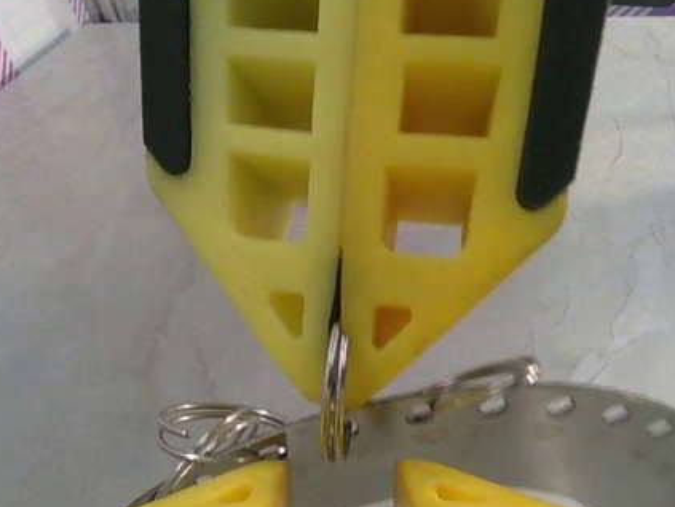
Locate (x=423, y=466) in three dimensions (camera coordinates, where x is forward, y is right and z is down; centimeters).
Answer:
(8.6, 1.2, 2.9)

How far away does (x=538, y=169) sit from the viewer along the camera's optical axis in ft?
0.225

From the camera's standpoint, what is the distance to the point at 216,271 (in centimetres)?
7.9

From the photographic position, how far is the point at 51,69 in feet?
2.180

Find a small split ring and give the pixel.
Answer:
(335, 389)

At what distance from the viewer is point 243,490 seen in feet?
0.267

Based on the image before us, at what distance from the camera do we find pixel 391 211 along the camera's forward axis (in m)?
0.079

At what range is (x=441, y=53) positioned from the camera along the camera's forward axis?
0.068 metres

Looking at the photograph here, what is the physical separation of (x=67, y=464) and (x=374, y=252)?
28.2cm

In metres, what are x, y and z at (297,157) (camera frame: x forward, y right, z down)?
(0.074, -0.005, -0.011)

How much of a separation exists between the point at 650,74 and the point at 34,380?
493 mm

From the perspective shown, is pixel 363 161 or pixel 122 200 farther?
pixel 122 200

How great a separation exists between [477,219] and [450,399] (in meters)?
0.043

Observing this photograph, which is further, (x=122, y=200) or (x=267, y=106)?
(x=122, y=200)

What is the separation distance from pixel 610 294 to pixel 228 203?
30.4 centimetres

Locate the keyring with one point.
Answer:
[532,372]

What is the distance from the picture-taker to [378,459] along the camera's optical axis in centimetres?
10.5

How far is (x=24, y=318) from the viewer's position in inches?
15.05

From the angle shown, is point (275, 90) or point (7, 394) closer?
point (275, 90)
